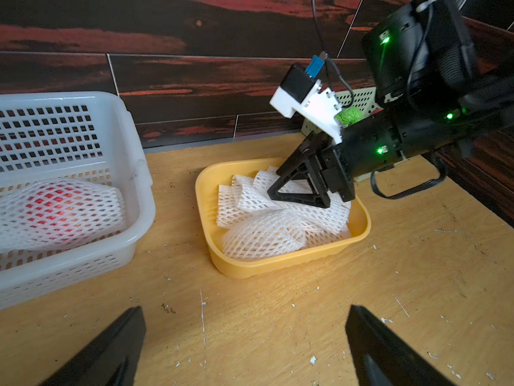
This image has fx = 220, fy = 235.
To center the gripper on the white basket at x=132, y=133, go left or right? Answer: Left
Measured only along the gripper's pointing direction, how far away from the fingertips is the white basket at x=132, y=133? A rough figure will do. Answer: 0.22 metres
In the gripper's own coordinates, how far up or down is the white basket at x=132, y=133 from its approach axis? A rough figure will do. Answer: Up: 0.03 metres
